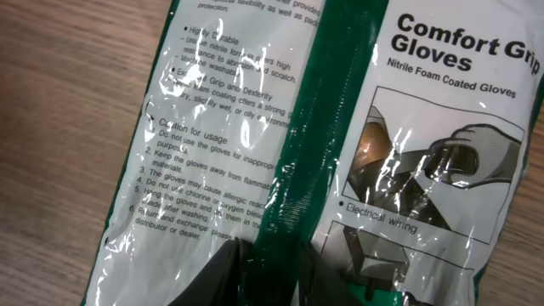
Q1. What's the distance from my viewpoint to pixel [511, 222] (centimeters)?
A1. 9.6 cm

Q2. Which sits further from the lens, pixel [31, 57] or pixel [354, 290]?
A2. pixel [31, 57]

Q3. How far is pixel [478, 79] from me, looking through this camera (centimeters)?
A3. 9.6 cm

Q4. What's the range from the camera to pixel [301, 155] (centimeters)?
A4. 9.7 cm

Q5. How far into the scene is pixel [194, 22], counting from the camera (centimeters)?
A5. 9.7 cm

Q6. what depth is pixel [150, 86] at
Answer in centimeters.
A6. 9.6 cm

